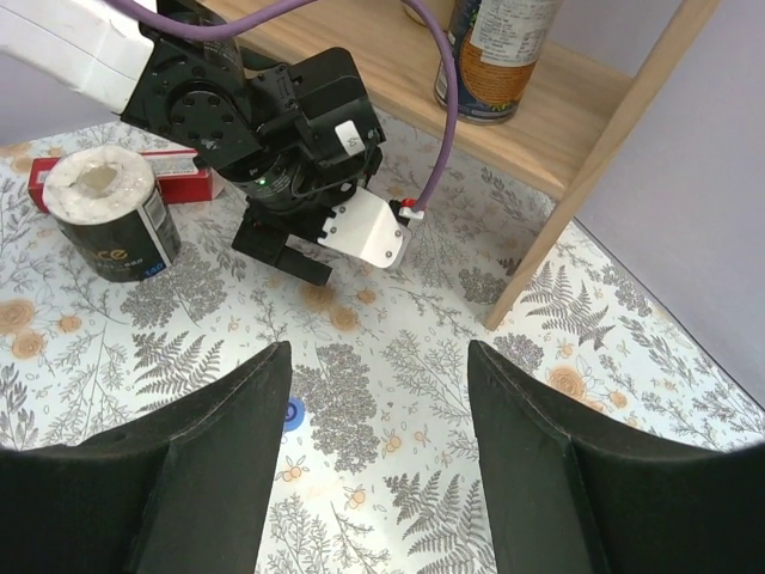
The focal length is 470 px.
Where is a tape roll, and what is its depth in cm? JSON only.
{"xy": [102, 196], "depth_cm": 42.9}
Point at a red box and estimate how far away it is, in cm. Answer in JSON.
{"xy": [184, 184], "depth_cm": 55.1}
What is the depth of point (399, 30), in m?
0.448
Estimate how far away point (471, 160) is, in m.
0.685
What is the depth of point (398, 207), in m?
0.405
